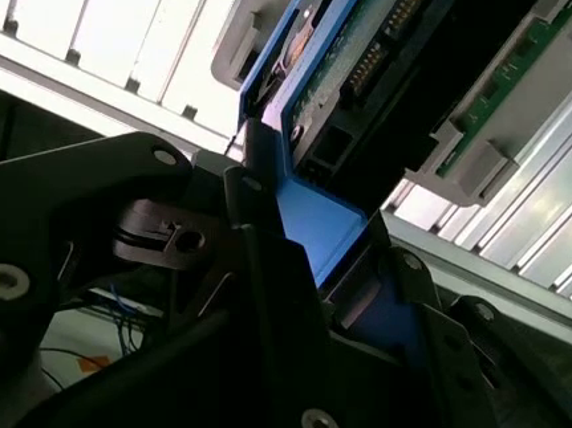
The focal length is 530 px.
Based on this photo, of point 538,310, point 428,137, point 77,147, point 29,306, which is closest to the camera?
point 29,306

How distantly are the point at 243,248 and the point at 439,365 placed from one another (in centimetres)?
3.8

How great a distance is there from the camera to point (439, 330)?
0.317 ft

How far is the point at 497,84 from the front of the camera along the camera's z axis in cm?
32.2

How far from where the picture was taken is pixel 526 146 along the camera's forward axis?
364 millimetres

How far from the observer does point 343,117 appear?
12.5 centimetres

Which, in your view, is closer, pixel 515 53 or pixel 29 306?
pixel 29 306

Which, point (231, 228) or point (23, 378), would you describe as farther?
point (231, 228)

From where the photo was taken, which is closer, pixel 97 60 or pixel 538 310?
pixel 97 60

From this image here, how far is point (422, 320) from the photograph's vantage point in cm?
9.9

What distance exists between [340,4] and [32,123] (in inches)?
47.47

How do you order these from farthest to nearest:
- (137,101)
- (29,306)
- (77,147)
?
(137,101) → (77,147) → (29,306)

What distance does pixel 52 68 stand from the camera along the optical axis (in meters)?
0.324

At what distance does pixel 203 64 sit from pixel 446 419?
0.289 meters

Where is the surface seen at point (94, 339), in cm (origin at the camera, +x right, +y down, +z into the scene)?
(-49.9, 32.9, 134.4)

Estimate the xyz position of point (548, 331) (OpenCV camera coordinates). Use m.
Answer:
(0.222, 0.100, 0.452)

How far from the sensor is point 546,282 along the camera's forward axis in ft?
1.398

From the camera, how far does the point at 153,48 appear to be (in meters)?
0.321

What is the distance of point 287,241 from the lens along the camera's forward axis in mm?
97

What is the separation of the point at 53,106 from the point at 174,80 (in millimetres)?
82

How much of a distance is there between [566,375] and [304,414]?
6.166 ft

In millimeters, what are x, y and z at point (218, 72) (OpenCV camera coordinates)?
(-41, -86, 318)
